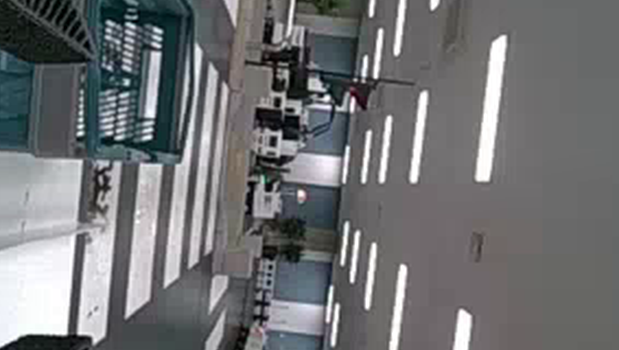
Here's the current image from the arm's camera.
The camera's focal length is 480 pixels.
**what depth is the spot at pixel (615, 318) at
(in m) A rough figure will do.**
Its depth is about 2.4 m.

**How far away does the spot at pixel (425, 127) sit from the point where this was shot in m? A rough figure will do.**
I'd estimate 6.5 m.

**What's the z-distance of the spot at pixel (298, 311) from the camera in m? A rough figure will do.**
Around 13.5 m.

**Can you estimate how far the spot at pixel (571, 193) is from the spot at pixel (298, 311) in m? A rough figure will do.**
About 11.4 m, straight-line.

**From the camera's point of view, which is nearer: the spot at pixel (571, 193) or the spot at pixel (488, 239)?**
The spot at pixel (571, 193) is in front.

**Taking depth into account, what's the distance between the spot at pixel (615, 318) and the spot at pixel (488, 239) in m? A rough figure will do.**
1.6 m

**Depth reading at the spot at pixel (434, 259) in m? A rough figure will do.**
Roughly 5.4 m.

